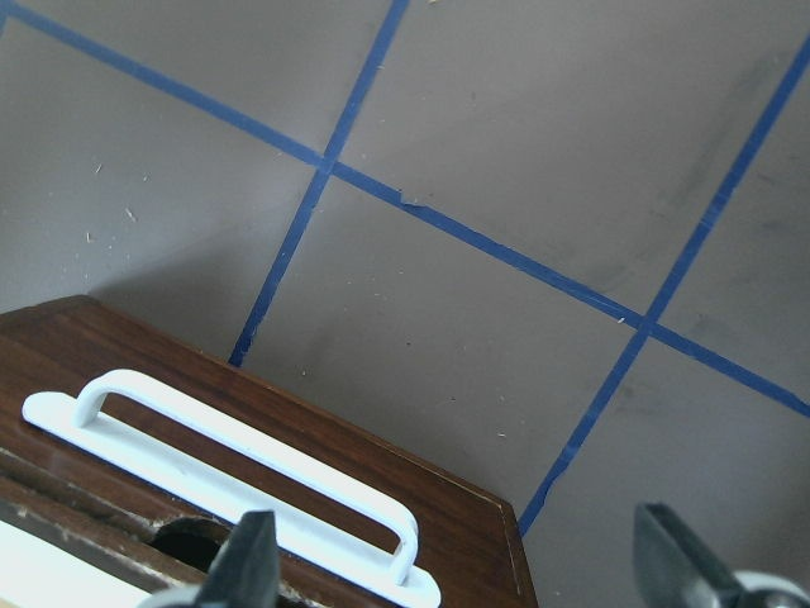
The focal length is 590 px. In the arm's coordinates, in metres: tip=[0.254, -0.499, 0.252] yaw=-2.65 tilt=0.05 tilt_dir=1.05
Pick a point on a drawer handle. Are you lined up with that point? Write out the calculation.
Drawer handle: at (77, 421)
Going straight down, the gripper lands at: (444, 341)
Error right in the picture: about -0.162 m
Error up in the picture: about -0.003 m
Picture right, in the arm's axes = (cos(yaw), sin(yaw)) = (cos(-2.65), sin(-2.65)) = (-0.882, -0.472)
Picture up, in the arm's axes = (-sin(yaw), cos(yaw)) = (0.472, -0.882)
Move = error right * picture right + error up * picture up = -0.162 * (-0.882, -0.472) + (-0.003) * (0.472, -0.882) = (0.141, 0.079) m
Goal = tip + move = (0.254, -0.499) + (0.141, 0.079) = (0.395, -0.420) m
Distance to move = sqrt(0.141^2 + 0.079^2) = 0.162 m
Lined up (within 0.02 m)? 0.162 >= 0.02, so no
